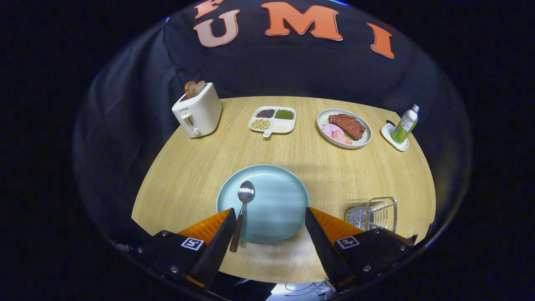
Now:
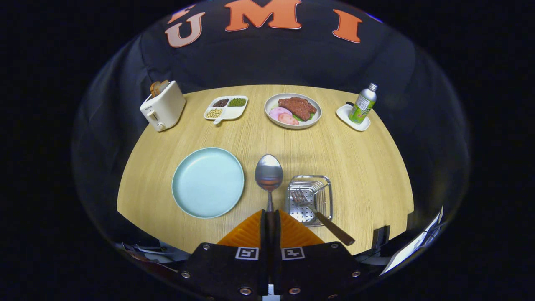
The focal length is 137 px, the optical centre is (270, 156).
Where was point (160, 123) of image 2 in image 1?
[196, 128]
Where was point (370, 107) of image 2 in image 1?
[412, 128]
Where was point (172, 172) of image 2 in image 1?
[214, 187]
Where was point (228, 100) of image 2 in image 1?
[273, 111]
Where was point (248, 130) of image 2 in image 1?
[303, 146]
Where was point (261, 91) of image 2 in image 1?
[305, 104]
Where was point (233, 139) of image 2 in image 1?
[286, 156]
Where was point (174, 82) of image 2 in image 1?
[212, 85]
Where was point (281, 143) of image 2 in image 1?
[337, 163]
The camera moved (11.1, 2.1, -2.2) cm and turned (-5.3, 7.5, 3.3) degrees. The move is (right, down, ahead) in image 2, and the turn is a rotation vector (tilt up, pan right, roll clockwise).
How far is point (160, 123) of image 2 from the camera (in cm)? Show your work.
In image 1: (196, 128)
Lens distortion: too large to triangulate
Depth ≈ 38.7 cm
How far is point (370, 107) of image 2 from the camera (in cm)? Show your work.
In image 1: (412, 128)
Lens distortion: too large to triangulate
Depth ≈ 33.5 cm
